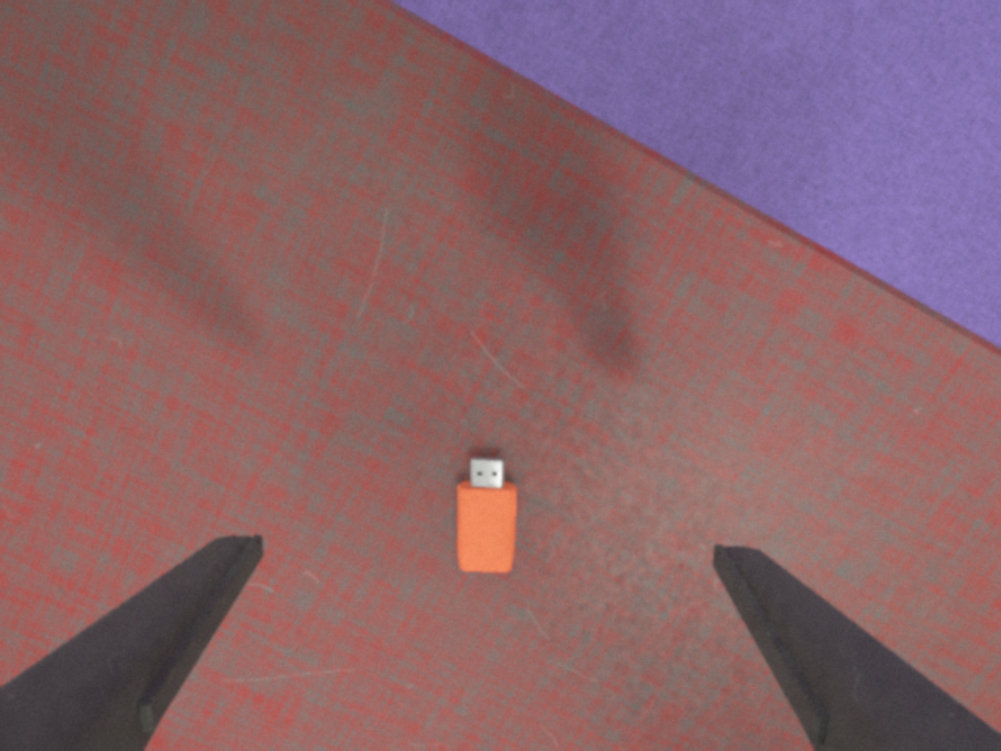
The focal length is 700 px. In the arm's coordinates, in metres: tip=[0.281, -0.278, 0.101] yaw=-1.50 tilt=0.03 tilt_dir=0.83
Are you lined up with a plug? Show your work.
Plug: pixel (487, 518)
Where the gripper would land: (494, 453)
Error right in the image ≈ -0.002 m
Error up in the image ≈ -0.014 m
Image right, in the arm's axes = (cos(yaw), sin(yaw)) = (cos(-1.50), sin(-1.50)) = (0.071, -0.997)
Image up, in the arm's axes = (-sin(yaw), cos(yaw)) = (0.997, 0.071)
Move = error right × image right + error up × image up = -0.002 × (0.071, -0.997) + (-0.014) × (0.997, 0.071) = (-0.014, 0.001) m
Target = tip + move = (0.281, -0.278) + (-0.014, 0.001) = (0.267, -0.277) m
Distance to move = √((-0.014)² + 0.001²) = 0.014 m
Lined up (within 0.02 m)? 0.014 < 0.02, so yes
